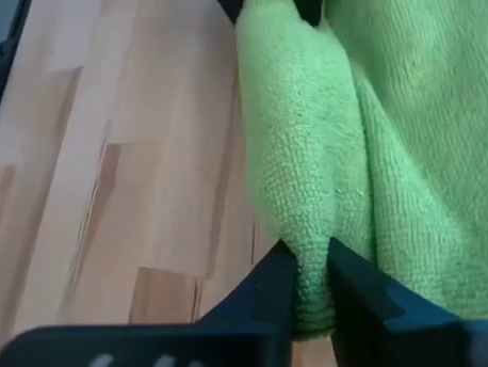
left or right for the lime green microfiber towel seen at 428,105 Right
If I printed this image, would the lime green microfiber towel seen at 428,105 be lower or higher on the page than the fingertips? Higher
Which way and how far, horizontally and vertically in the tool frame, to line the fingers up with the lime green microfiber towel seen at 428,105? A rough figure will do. 4 cm to the right / 4 cm up
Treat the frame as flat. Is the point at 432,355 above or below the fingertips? Below
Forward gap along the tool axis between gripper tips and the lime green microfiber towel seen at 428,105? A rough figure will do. Roughly 3 cm
